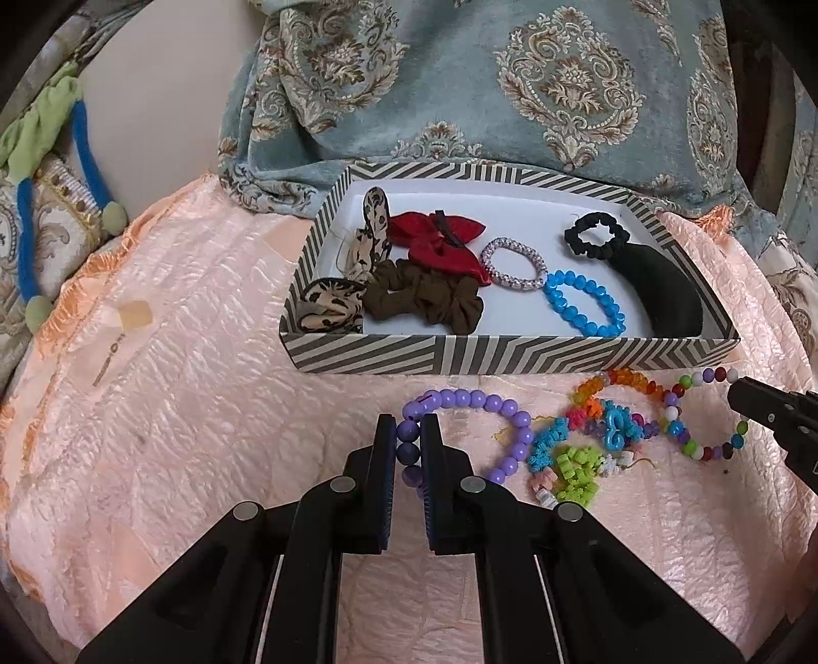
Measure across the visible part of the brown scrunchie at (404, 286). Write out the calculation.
Real size ~ 7.0 cm
Opposite edges: (368, 285), (483, 307)
Size in the image = sqrt((483 - 368)**2 + (307 - 285)**2) = 117 px
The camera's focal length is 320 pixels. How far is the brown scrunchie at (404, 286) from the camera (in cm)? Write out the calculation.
Distance = focal length * real size / size in the image = 320 * 7.0 / 117 = 19.1 cm
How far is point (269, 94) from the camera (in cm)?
26.4
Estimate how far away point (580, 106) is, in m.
0.274
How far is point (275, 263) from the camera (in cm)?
23.7
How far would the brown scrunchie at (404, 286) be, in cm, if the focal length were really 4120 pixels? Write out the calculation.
Distance = focal length * real size / size in the image = 4120 * 7.0 / 117 = 246.5 cm
